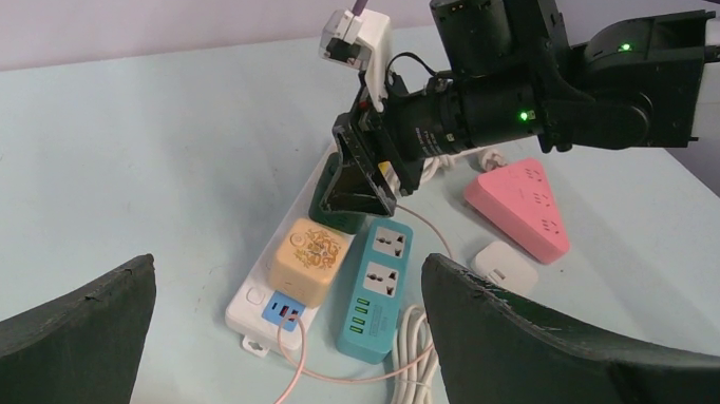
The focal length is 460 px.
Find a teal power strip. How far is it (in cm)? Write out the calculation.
Position in the image: (374, 307)
Edge pixels: (355, 284), (401, 297)
Size in pixels = sqrt((401 - 355)^2 + (297 - 284)^2) = 48 px
Actual size: about 4.9 cm
Depth = focal length * actual size / size in pixels = 460 * 4.9 / 48 = 47.0 cm
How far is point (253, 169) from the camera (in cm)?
58.2
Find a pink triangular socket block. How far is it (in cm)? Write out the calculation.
Position in the image: (508, 193)
Edge pixels: (499, 169), (530, 253)
Size in pixels = sqrt((530 - 499)^2 + (253 - 169)^2) = 90 px
Actual size: about 11.0 cm
Depth = focal length * actual size / size in pixels = 460 * 11.0 / 90 = 56.2 cm
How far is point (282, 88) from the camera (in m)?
0.685
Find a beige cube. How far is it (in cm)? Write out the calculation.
Position in the image: (309, 256)
Edge pixels: (290, 295), (324, 227)
Size in pixels = sqrt((324 - 290)^2 + (295 - 227)^2) = 76 px
Actual size: about 7.1 cm
Depth = focal length * actual size / size in pixels = 460 * 7.1 / 76 = 43.0 cm
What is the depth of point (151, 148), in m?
0.581
